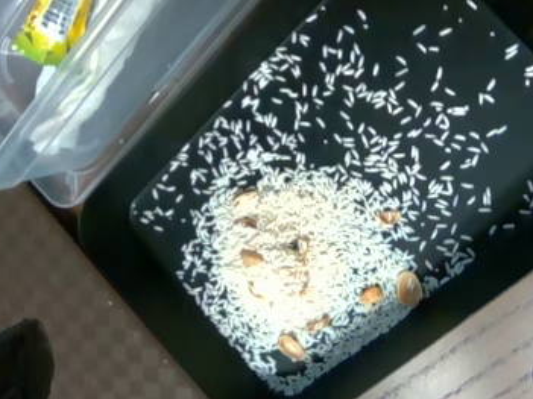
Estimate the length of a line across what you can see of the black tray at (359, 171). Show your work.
Actual size: about 20.5 cm
Endpoints: (236, 30), (477, 307)
Apparent size = sqrt((477 - 236)^2 + (307 - 30)^2) = 367 px
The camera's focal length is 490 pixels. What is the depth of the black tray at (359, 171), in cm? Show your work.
Distance from the camera = focal length * actual size / apparent size = 490 * 20.5 / 367 = 27.4 cm
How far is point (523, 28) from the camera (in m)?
0.248
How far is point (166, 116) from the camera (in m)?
0.309
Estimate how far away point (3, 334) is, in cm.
8.8
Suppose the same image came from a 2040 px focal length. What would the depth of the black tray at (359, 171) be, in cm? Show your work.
Distance from the camera = focal length * actual size / apparent size = 2040 * 20.5 / 367 = 114.0 cm
